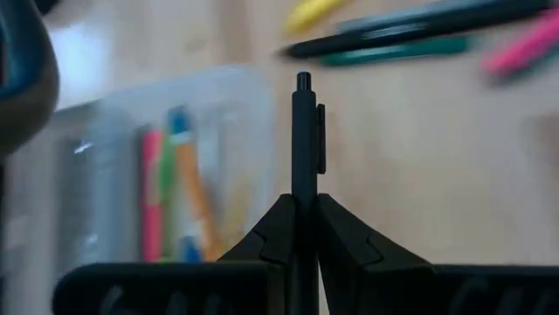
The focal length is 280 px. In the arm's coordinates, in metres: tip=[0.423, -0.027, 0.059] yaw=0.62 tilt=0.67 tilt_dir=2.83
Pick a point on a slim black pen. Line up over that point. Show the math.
Slim black pen: pixel (305, 131)
Going straight down, the gripper lands at: (344, 209)
Error right in the picture ≈ 0.003 m
Error up in the picture ≈ 0.027 m
Picture right, in the arm's axes = (cos(yaw), sin(yaw)) = (cos(0.62), sin(0.62)) = (0.814, 0.581)
Picture up, in the arm's axes = (-sin(yaw), cos(yaw)) = (-0.581, 0.814)
Move = error right × picture right + error up × picture up = 0.003 × (0.814, 0.581) + 0.027 × (-0.581, 0.814) = (-0.013, 0.024) m
New position = tip + move = (0.423, -0.027) + (-0.013, 0.024) = (0.410, -0.003) m
Length of the move = √((-0.013)² + 0.024²) = 0.027 m
Lined up to begin with (within 0.02 m)? 0.027 ≥ 0.02, so no
